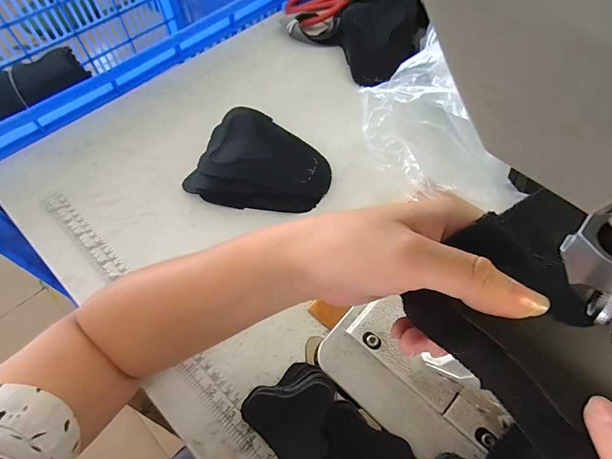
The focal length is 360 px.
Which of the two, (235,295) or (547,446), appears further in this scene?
(235,295)

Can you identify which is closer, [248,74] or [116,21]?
[248,74]

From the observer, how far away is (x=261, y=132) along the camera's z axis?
0.43 m

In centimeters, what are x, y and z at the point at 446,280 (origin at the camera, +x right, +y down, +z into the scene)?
(5.5, 2.0, 13.8)

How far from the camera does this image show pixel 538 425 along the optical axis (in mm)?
127

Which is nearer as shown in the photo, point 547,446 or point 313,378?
point 547,446

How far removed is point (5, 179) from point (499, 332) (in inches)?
22.53

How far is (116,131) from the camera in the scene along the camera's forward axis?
49.3 cm

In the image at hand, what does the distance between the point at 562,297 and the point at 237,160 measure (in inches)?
13.46

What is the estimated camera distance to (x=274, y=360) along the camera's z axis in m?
0.32

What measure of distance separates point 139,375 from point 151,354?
3.6cm

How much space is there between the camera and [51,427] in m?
0.20

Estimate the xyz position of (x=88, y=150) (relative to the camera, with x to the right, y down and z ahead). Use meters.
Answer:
(-0.281, -0.102, 0.479)

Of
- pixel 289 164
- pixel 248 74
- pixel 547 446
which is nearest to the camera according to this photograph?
pixel 547 446

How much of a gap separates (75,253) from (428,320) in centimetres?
38.4

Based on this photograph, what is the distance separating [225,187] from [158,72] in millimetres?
305

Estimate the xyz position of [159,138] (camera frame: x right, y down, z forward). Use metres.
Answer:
(-0.192, -0.119, 0.486)

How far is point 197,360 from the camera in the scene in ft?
1.06

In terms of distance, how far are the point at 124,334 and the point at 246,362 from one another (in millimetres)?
114

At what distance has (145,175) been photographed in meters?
0.45

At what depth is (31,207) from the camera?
0.42 metres

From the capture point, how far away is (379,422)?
28.7 cm

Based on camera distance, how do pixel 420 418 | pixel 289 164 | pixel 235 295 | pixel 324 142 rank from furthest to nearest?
pixel 324 142 > pixel 289 164 > pixel 420 418 > pixel 235 295
